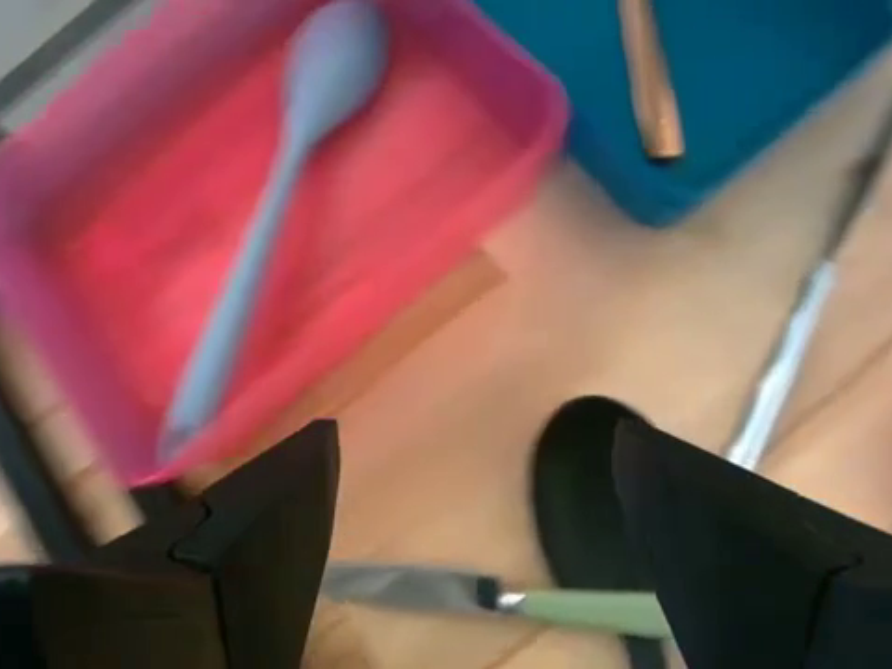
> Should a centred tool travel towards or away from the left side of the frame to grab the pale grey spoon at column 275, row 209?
Towards.
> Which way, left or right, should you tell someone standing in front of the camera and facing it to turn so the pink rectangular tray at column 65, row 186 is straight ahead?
Right.
